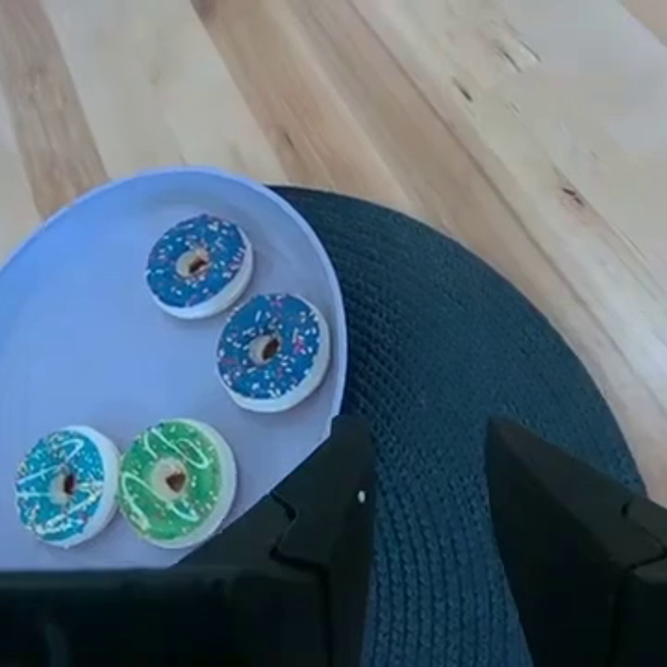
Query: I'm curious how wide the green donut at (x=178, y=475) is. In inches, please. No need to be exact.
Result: 2 inches
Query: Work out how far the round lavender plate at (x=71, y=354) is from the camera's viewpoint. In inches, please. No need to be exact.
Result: 11 inches
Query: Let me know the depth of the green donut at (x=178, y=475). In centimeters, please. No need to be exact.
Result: 23 centimeters
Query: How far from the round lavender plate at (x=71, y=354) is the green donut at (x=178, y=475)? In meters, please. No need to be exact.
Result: 0.10 meters
